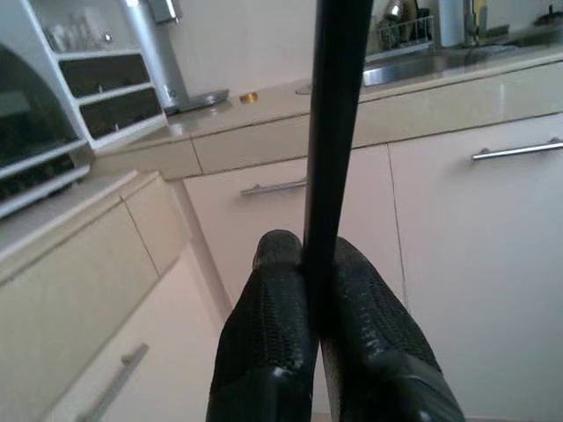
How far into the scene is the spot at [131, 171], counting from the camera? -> That's 65.6 cm.
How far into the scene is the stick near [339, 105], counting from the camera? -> That's 6.0 cm.
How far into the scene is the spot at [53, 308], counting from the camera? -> That's 43.1 cm.
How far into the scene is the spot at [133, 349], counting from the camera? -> That's 53.4 cm.
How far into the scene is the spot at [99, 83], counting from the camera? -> That's 76.9 cm.
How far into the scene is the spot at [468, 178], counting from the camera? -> That's 56.6 cm.
